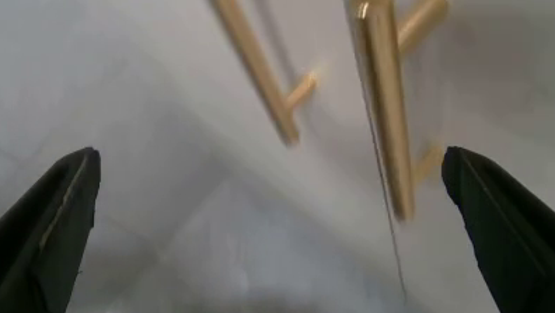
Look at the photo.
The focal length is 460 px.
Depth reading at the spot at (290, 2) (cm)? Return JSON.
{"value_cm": 22.0}
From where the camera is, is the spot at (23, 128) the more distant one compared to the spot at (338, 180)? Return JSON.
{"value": true}
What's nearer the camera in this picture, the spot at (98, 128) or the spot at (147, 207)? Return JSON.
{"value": "spot at (98, 128)"}
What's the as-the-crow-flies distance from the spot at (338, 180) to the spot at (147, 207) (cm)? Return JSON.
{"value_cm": 48.4}
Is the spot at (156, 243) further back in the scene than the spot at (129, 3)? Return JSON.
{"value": true}
